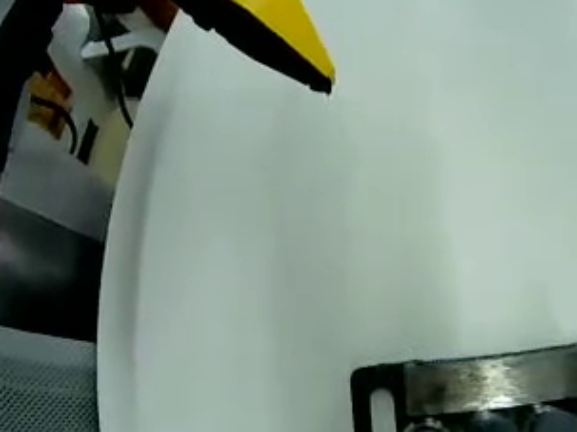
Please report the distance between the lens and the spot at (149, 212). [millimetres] 278 mm, roughly.
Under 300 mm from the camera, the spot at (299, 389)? Yes.
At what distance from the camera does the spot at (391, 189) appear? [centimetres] It's 22.1 cm away.
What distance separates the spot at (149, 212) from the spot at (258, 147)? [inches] About 3.5 in apart.
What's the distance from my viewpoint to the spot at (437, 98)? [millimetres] It's roughly 235 mm from the lens.
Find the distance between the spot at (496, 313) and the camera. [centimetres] The depth is 17.6 cm.
